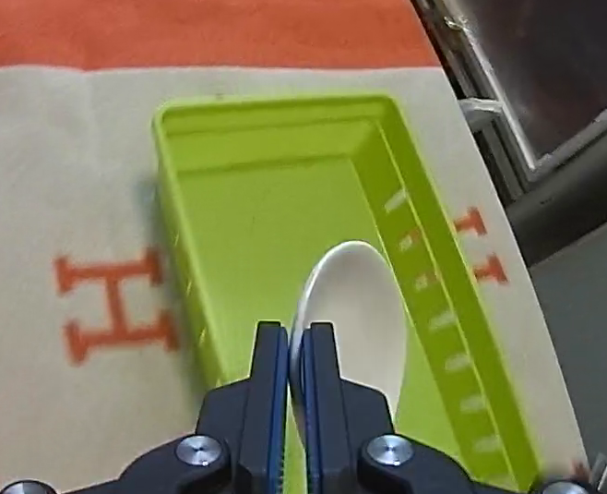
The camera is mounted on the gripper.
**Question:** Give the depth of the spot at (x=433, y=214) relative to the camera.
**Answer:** about 24.1 centimeters

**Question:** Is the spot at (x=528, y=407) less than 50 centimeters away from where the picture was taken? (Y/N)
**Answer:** Y

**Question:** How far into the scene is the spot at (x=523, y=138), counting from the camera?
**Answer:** about 66.4 centimeters

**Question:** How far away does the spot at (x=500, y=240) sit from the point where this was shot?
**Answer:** about 29.3 centimeters

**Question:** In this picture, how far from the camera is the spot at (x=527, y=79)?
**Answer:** about 64.8 centimeters

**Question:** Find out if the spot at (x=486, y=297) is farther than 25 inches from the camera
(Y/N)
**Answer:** N

